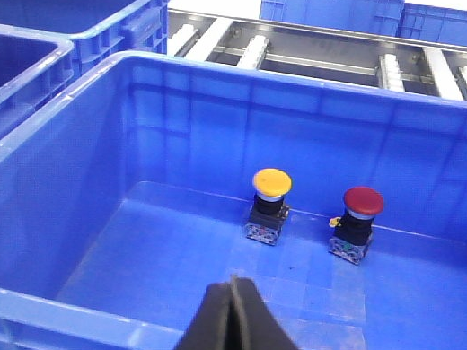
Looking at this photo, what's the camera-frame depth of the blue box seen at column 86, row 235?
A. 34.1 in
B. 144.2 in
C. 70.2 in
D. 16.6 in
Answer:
D. 16.6 in
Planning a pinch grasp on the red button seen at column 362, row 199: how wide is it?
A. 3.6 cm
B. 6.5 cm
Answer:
A. 3.6 cm
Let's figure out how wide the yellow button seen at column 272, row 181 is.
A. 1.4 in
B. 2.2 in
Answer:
A. 1.4 in
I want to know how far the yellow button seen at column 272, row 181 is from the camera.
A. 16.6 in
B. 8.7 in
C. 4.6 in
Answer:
A. 16.6 in
